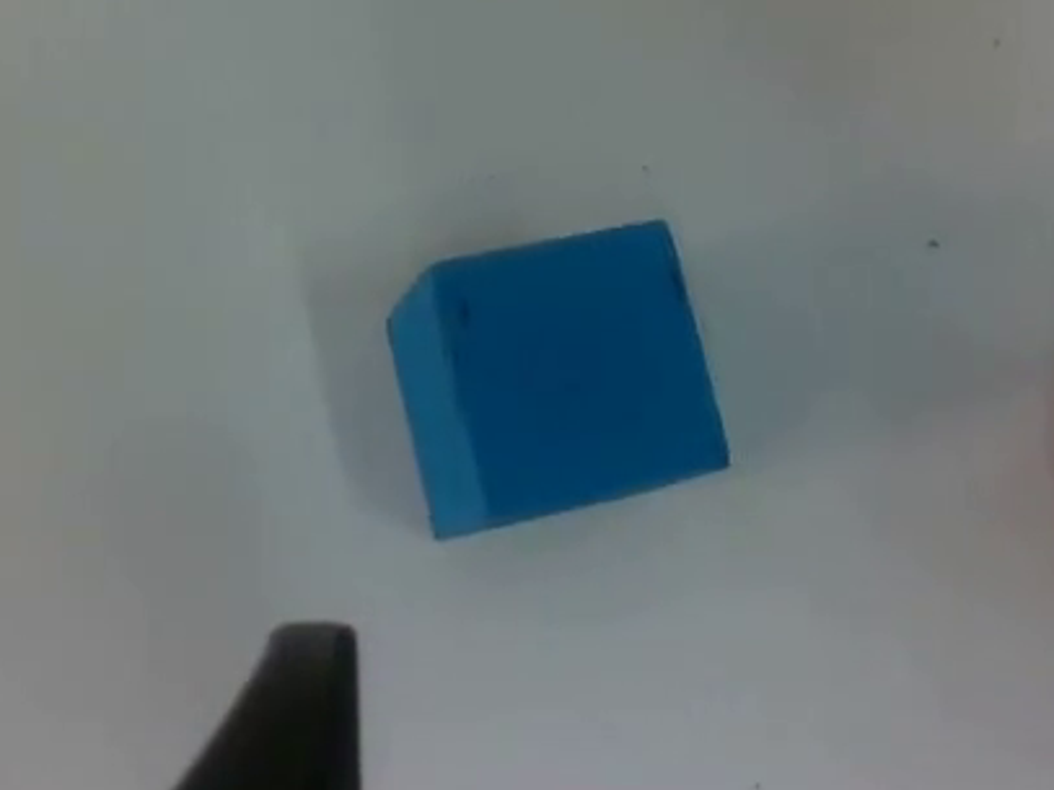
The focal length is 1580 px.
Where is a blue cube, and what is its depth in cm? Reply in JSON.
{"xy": [558, 395], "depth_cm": 29.2}
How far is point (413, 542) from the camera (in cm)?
33.0
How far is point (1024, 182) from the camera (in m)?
0.379
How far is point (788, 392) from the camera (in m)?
0.355
